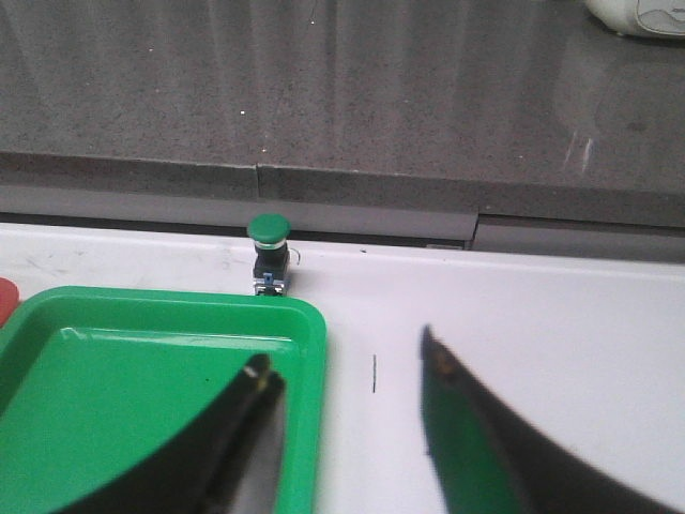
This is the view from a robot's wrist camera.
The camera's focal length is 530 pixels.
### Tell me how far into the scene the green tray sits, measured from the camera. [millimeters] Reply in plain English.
Its depth is about 435 millimeters.

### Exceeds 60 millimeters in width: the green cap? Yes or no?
No.

